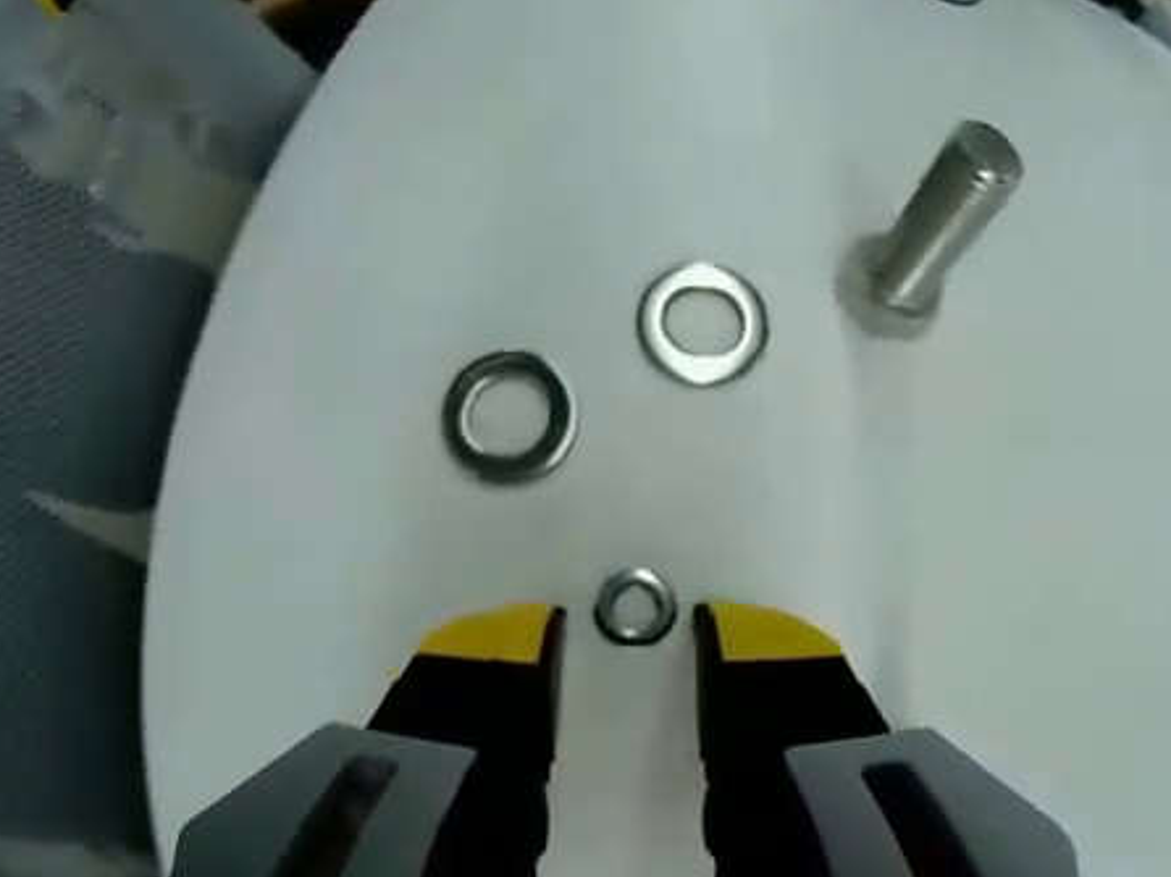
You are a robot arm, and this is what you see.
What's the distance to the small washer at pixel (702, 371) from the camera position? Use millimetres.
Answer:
146 mm.
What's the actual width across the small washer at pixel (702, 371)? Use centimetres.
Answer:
3.5 cm.
